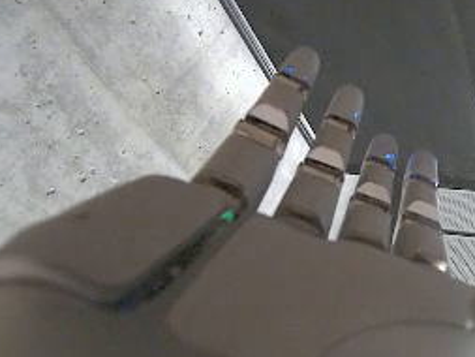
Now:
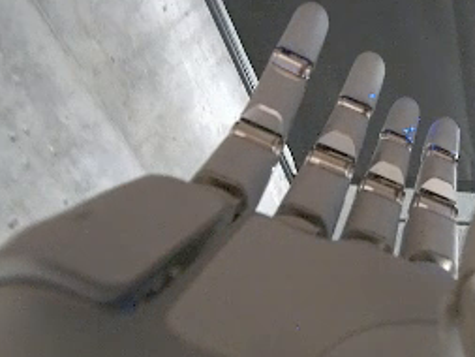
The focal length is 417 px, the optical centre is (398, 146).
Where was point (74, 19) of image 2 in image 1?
[121, 67]
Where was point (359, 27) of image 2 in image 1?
[373, 48]
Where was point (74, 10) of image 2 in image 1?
[120, 59]
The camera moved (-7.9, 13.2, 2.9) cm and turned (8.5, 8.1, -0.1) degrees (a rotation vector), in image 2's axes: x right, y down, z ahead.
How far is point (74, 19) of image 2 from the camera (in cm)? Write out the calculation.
Same point in image 1: (121, 67)
Lens distortion: small, but non-square pixels can throw off triangulation
Depth by eye ~ 54.7 cm
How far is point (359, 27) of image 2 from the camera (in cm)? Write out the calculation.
Same point in image 1: (373, 48)
Lens distortion: small, but non-square pixels can throw off triangulation
Depth by eye ~ 67.8 cm
